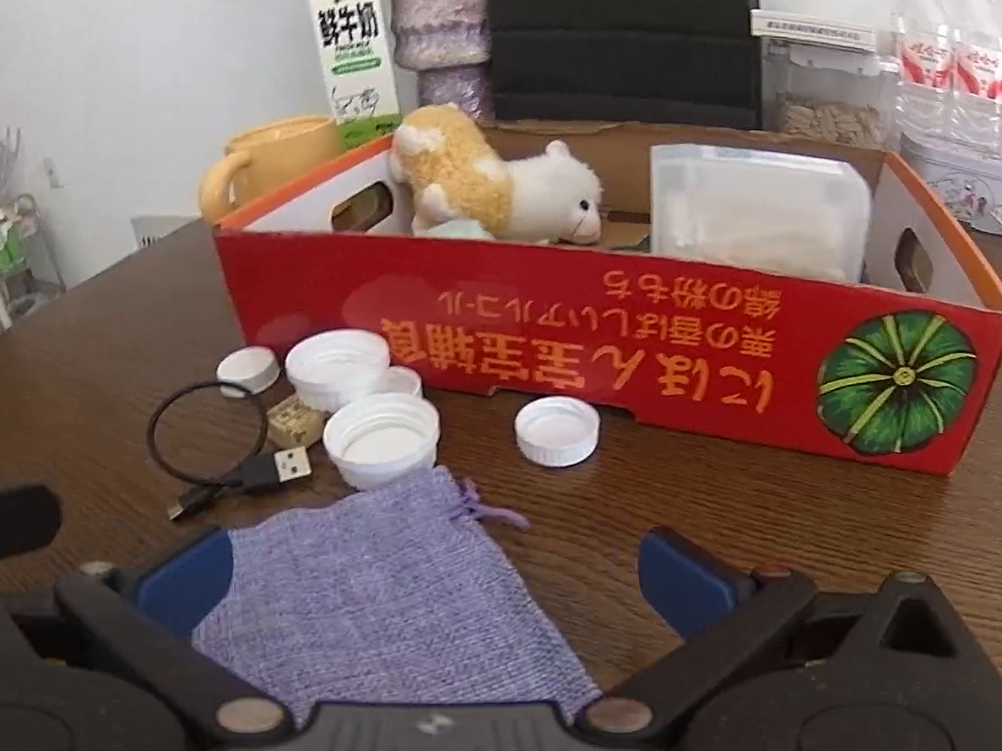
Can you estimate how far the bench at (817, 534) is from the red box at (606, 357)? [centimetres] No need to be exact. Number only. 10
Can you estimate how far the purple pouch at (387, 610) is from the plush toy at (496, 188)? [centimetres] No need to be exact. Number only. 25
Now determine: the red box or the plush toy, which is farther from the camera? plush toy
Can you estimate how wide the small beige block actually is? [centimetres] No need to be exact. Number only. 2
